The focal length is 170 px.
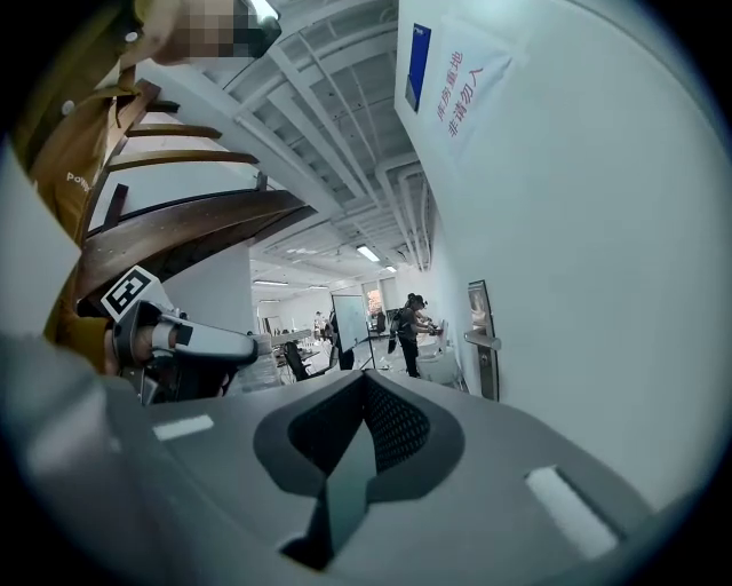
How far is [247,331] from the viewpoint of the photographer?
2108 mm

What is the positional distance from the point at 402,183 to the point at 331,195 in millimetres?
766

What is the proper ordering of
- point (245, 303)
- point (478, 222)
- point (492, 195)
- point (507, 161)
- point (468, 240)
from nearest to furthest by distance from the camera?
point (507, 161) < point (492, 195) < point (478, 222) < point (468, 240) < point (245, 303)

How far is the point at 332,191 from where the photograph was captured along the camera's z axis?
1789mm

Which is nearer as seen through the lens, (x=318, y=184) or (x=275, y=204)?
(x=275, y=204)

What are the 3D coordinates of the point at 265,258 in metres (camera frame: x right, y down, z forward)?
(-1.973, -0.609, 3.055)

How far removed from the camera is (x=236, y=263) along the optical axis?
2.071 m

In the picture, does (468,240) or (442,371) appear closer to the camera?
(468,240)

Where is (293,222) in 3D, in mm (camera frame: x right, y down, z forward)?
(-945, -853, 2030)

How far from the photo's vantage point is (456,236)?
1.533ft

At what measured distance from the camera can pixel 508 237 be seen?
262mm

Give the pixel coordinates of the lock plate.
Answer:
(485, 339)

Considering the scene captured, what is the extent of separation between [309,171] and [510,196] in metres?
1.700

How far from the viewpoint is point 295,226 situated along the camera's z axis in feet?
6.807

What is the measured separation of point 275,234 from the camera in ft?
6.994

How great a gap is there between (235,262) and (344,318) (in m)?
1.798

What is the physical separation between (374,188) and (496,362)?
1888 mm

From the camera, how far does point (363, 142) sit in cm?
127.9
